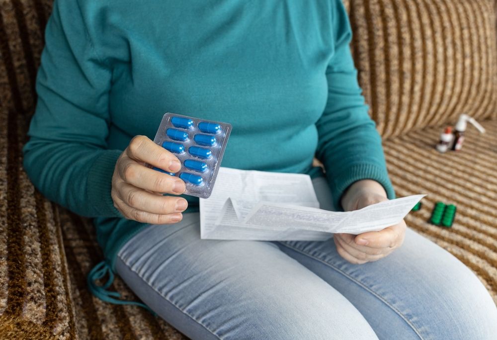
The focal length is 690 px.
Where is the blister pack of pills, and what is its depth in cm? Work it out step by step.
Location: (194, 149)
Edges: (181, 115), (209, 195)
Apparent size = sqrt((209 - 181)^2 + (195 - 115)^2) = 85 px
Real size: about 8.2 cm
Depth = focal length * real size / apparent size = 690 * 8.2 / 85 = 66.6 cm
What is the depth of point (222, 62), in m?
0.760
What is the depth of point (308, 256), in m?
0.778
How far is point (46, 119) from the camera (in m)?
0.751
